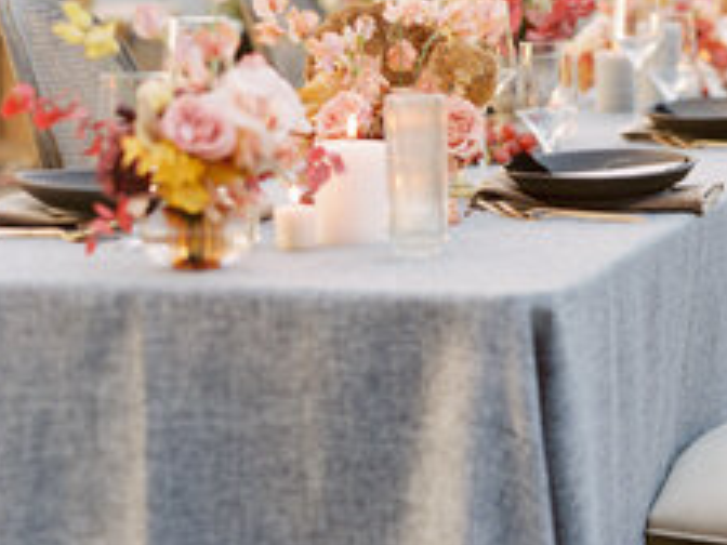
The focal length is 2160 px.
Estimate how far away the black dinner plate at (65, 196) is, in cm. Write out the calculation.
Endpoints: (19, 187), (101, 187)
Actual size ≈ 8.7 cm
Size in the image = 101 - 19 = 82 px
Distance from the camera = focal length × actual size / size in the image = 2160 × 8.7 / 82 = 229.2 cm
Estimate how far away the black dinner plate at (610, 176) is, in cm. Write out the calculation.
Endpoints: (508, 180), (693, 166)
Actual size ≈ 21.0 cm
Size in the image = √((693 - 508)² + (180 - 166)²) = 186 px
Distance from the camera = focal length × actual size / size in the image = 2160 × 21.0 / 186 = 243.9 cm
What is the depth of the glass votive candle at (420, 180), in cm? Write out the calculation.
Endpoints: (413, 91), (419, 249)
Actual size ≈ 15.7 cm
Size in the image = √((419 - 413)² + (249 - 91)²) = 158 px
Distance from the camera = focal length × actual size / size in the image = 2160 × 15.7 / 158 = 214.6 cm
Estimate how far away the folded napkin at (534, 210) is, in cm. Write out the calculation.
Endpoints: (468, 202), (717, 202)
Actual size ≈ 28.2 cm
Size in the image = 717 - 468 = 249 px
Distance from the camera = focal length × actual size / size in the image = 2160 × 28.2 / 249 = 244.6 cm
